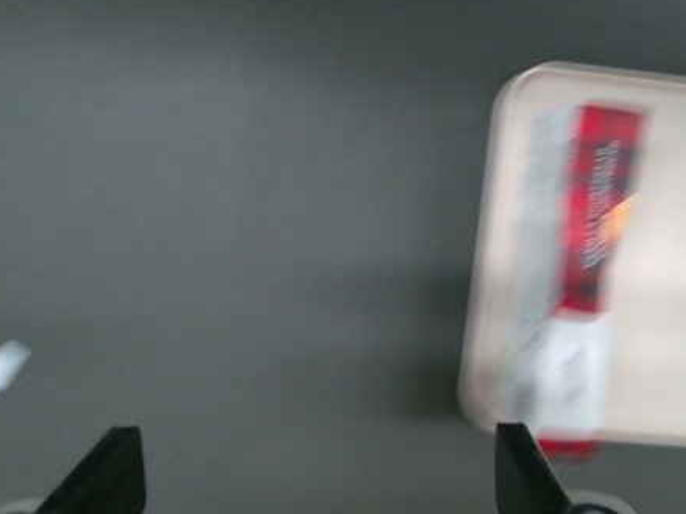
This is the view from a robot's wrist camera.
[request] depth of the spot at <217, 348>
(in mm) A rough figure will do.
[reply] The camera depth at the spot at <217, 348> is 446 millimetres.
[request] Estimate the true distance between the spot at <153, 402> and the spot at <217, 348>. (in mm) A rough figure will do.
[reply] As the crow flies, the spot at <153, 402> to the spot at <217, 348> is 62 millimetres.
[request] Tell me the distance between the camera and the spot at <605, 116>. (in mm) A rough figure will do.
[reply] From the viewpoint of this photo, the spot at <605, 116> is 332 millimetres away.
